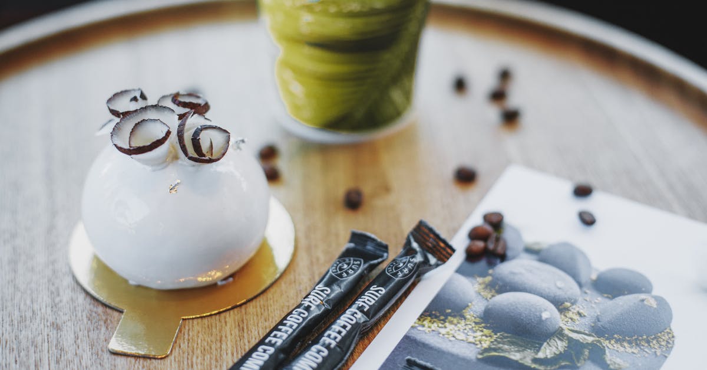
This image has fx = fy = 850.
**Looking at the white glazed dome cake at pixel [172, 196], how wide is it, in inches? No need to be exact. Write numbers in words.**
Three inches

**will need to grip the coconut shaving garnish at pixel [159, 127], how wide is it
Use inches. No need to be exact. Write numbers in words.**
Two inches

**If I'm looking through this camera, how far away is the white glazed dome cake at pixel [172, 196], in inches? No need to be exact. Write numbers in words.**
Twelve inches

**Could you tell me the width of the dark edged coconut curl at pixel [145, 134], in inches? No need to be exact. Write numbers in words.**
One inch

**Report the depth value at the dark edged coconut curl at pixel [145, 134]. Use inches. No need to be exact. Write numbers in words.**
Twelve inches

